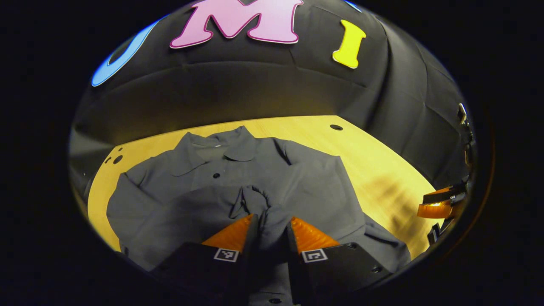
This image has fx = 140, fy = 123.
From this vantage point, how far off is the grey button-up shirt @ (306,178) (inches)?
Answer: Somewhere near 9.8 in.
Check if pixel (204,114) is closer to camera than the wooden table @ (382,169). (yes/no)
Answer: No
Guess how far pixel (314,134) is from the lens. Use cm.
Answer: It's roughly 42.6 cm from the lens.
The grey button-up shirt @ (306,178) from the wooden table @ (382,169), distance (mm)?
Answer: Somewhere around 261 mm.
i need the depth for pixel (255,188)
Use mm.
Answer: Its depth is about 226 mm.
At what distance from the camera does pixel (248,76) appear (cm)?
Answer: 33.2 cm.
